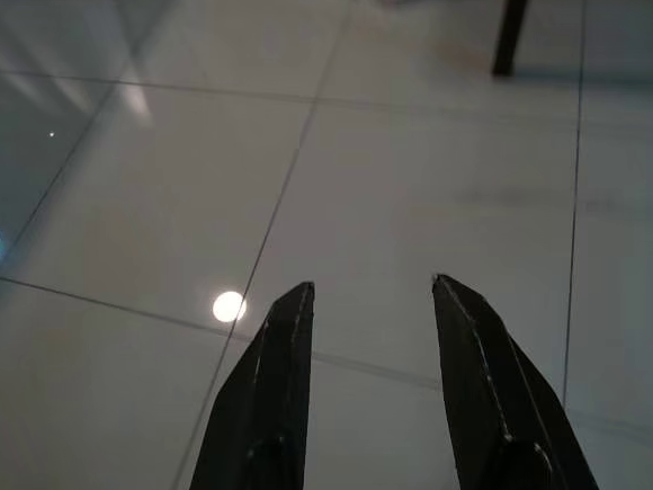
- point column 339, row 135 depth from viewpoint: 0.977 m
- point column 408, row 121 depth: 0.938 m
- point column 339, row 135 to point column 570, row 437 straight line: 0.946 m
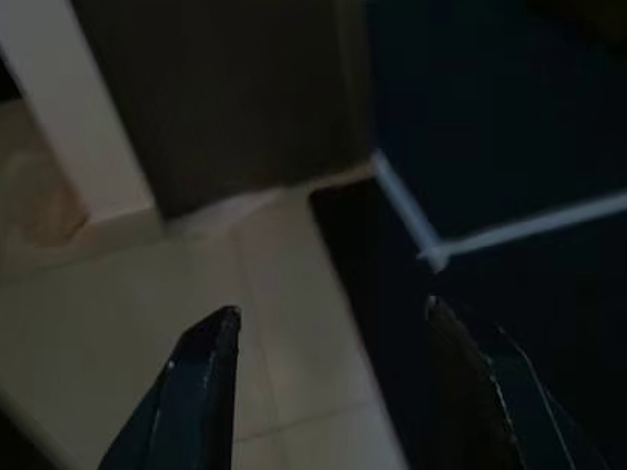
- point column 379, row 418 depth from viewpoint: 0.940 m
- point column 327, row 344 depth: 1.057 m
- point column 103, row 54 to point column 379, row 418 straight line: 0.786 m
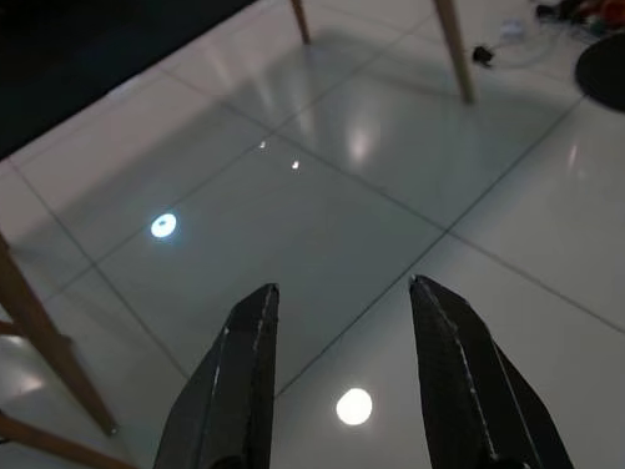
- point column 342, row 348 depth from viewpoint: 0.872 m
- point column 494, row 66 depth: 1.317 m
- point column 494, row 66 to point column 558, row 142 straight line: 0.338 m
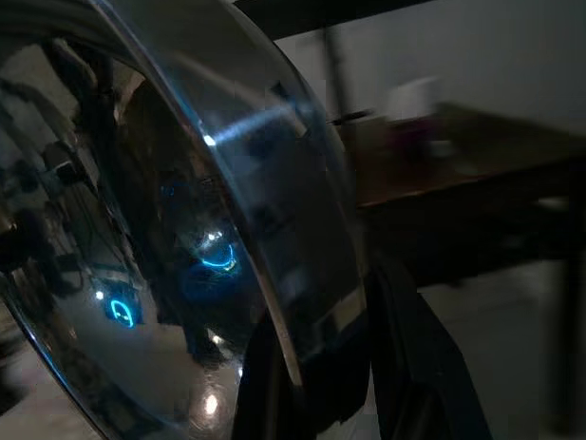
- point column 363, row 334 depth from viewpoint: 0.075 m
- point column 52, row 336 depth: 0.185 m
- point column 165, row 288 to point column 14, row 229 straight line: 0.075 m
